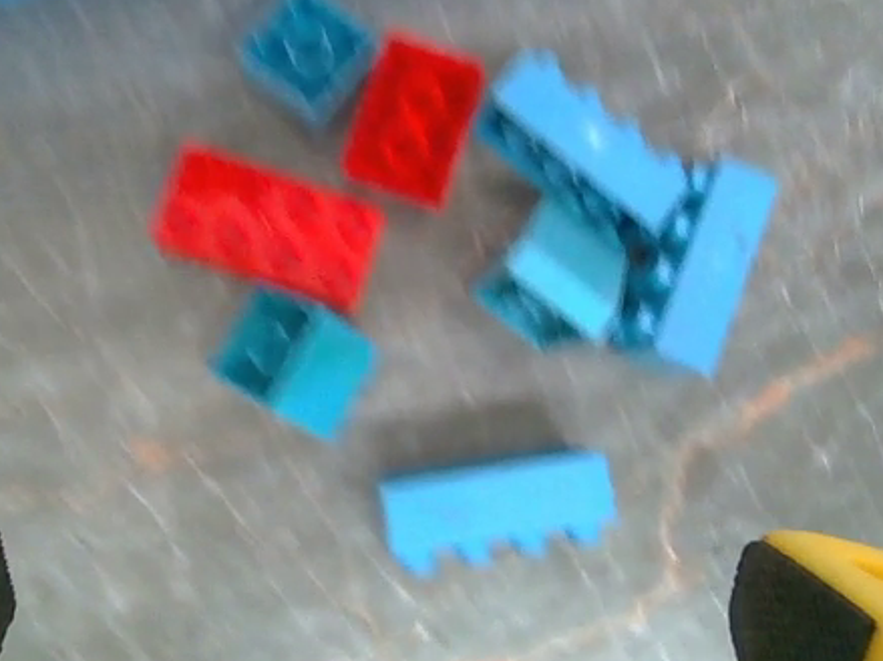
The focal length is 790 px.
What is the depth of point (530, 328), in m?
0.247
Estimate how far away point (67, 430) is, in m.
0.239
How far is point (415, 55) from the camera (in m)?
0.243
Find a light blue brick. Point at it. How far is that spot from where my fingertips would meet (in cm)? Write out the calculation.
Where the fingertips would meet: pixel (372, 567), depth: about 9.4 cm
Light blue brick: pixel (312, 53), depth: about 24.3 cm
Ahead = object depth - fingertip depth = 24.3 - 9.4 = 14.9 cm
Right of the fingertips: about -1.6 cm
Down from the fingertips: about -10.3 cm
Total distance = sqrt(ahead^2 + right^2 + down^2) = sqrt(14.9^2 + (-1.6)^2 + (-10.3)^2) = 18.2 cm
